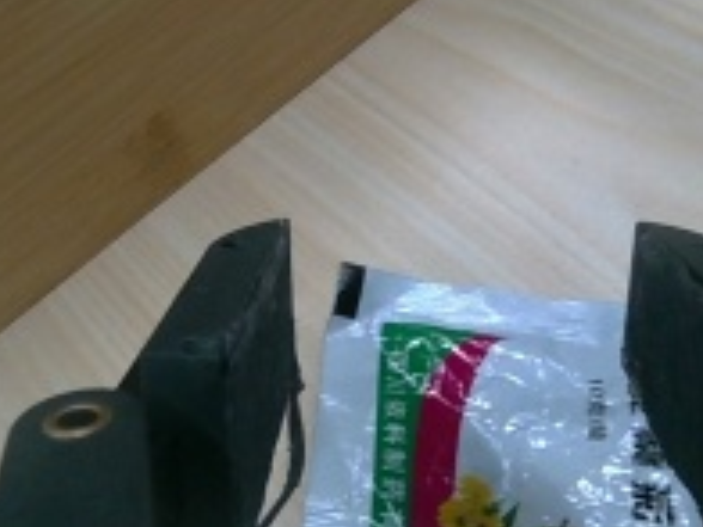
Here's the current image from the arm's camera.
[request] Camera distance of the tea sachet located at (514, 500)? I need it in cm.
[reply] The depth is 13.8 centimetres.
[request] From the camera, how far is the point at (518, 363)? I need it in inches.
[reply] It's roughly 5.9 inches from the lens.
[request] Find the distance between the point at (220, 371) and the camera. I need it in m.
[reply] About 0.071 metres from the camera.
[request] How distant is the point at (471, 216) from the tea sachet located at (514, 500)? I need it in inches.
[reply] Around 2.5 inches, point to point.
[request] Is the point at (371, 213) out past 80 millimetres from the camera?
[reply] yes
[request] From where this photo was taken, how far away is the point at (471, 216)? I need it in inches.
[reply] Maybe 6.8 inches.
